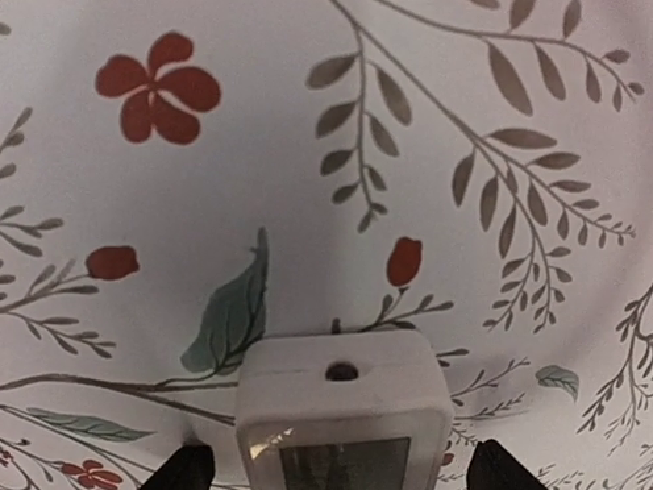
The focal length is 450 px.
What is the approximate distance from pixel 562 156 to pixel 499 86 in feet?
0.062

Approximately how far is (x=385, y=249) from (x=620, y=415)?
112 millimetres

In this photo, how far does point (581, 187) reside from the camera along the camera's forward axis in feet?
0.246

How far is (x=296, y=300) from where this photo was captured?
0.253ft

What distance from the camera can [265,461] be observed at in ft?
0.224

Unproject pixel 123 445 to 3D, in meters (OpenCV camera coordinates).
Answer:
(-0.047, 0.046, 0.090)

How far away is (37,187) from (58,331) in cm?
2.8

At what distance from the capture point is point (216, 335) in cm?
7.8

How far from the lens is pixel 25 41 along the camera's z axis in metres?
0.050

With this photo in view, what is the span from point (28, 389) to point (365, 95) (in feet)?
0.291

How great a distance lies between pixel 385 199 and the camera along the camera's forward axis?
70 millimetres

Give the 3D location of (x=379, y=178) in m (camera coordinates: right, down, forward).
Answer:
(0.008, -0.010, 0.068)

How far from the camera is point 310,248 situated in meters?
0.072

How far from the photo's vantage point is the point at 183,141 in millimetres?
61

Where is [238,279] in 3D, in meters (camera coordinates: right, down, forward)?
(-0.014, 0.006, 0.073)

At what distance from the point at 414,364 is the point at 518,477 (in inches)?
1.28

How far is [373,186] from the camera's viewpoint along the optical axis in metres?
0.069

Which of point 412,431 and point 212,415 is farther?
point 212,415

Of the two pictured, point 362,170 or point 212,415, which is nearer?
point 362,170
